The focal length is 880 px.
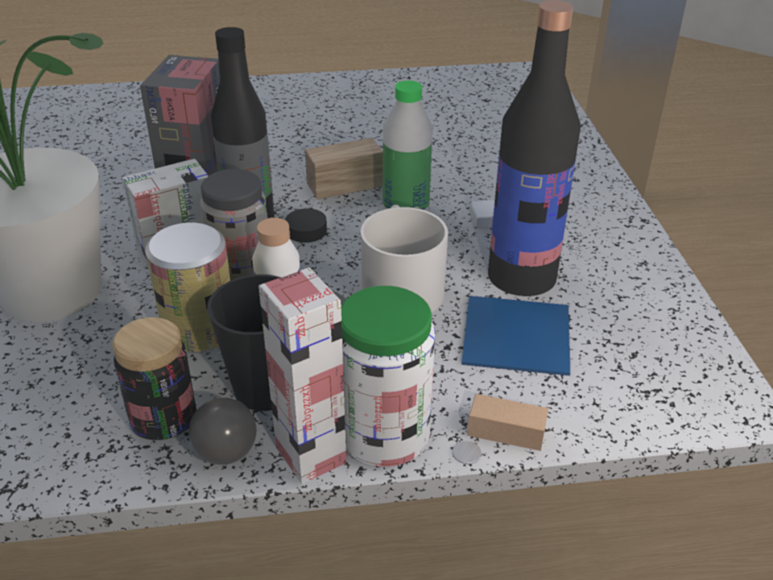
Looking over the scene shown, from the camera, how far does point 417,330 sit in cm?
67.5

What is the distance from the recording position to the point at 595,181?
112.5cm

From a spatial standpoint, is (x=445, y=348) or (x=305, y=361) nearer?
(x=305, y=361)

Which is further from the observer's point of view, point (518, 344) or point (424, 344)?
point (518, 344)

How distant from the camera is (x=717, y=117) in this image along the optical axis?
276.5cm

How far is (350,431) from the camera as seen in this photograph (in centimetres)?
73.6

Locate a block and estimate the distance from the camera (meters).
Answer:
(344, 167), 1.074 meters

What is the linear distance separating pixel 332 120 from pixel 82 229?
0.489 metres

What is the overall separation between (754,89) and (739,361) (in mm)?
2360

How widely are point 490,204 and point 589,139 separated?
24.8 centimetres

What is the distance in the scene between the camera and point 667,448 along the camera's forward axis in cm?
77.1

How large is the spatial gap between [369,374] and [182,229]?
272mm

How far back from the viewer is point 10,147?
0.831 meters

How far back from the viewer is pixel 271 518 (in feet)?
5.081

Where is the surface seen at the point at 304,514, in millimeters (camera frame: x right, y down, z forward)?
(-145, 398, 1556)

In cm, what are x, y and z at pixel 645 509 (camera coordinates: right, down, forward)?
(46.3, 39.3, 156.8)

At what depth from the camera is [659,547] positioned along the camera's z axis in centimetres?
150.5

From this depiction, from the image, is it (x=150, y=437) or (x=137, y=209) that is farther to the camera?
(x=137, y=209)

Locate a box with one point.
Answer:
[305, 372]
